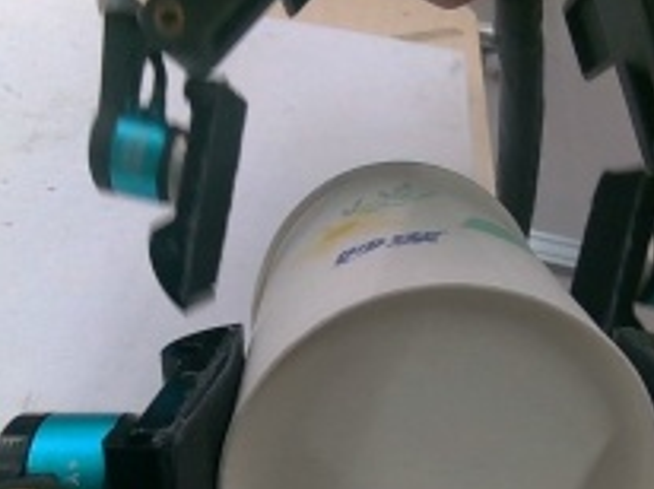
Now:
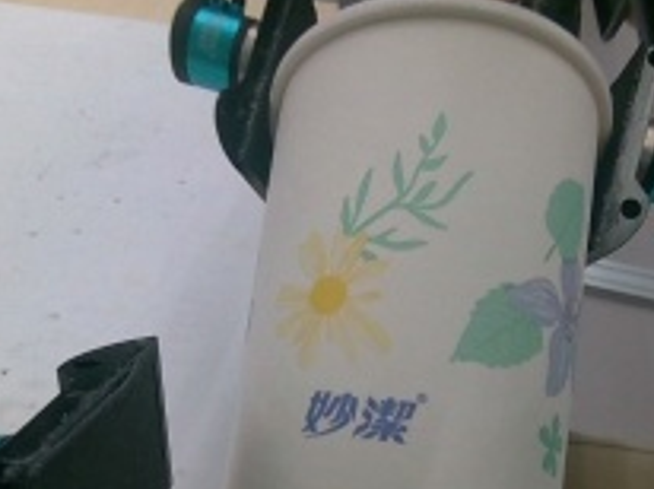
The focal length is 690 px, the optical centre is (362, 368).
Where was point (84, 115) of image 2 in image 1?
[10, 92]
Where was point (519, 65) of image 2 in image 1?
moved
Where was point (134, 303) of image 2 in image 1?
[75, 305]
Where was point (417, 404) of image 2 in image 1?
moved
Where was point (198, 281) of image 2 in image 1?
[144, 279]
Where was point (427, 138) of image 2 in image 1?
moved
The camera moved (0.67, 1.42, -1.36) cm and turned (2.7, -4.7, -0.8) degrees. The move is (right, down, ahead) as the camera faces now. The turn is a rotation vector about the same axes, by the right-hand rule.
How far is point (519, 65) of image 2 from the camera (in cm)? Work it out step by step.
In image 1: it moved, so can't triangulate
Depth by eye ≈ 10.5 cm
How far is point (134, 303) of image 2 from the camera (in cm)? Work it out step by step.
In image 1: (75, 305)
Lens distortion: small
Without the rotation = (75, 305) rotated by (-2.7, 4.7, 0.8) degrees = (141, 336)
Shift in y = 336 - 303 = 33 px
Pixels from centre = 336 - 368 = -32 px
Depth = (focal length × move down - pixels from centre × move ahead) / shift = (690 × 1.42 - (-32) × (-1.36)) / 33 = (979.8 - 43.52) / 33 = 936.28 / 33 = 28.4 cm
